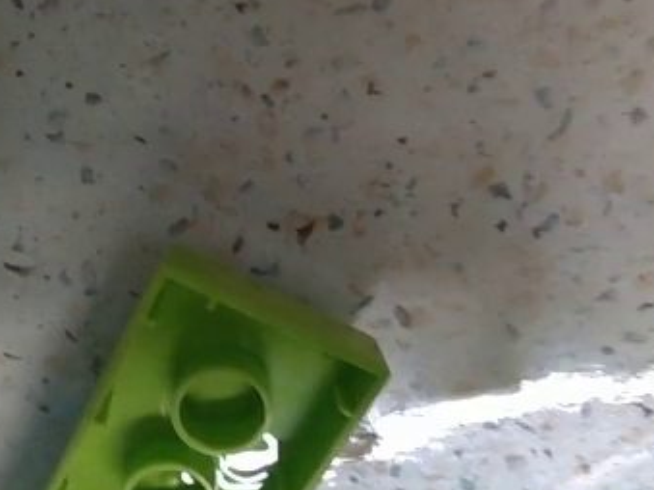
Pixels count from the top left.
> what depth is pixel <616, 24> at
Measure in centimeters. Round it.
10
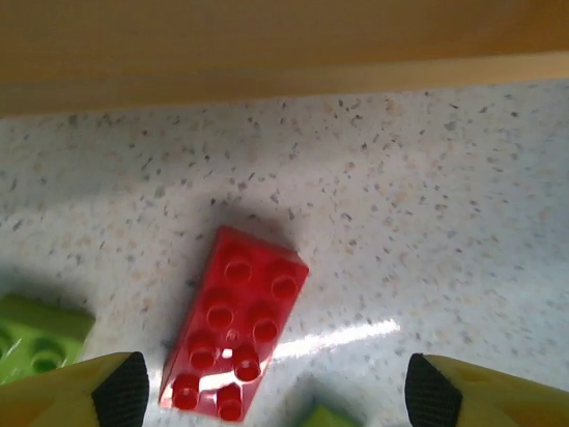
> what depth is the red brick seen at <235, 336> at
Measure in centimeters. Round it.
13
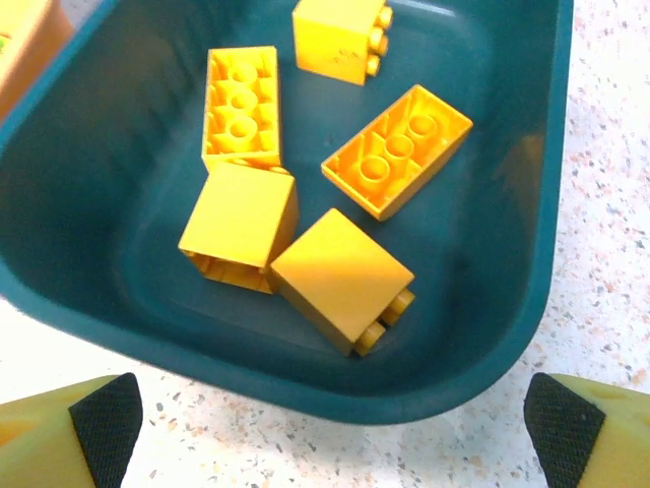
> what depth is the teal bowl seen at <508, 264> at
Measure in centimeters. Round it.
12
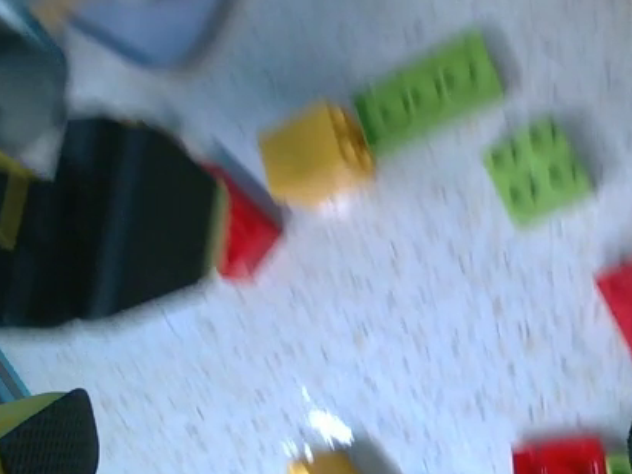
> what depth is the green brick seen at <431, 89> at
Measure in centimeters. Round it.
26
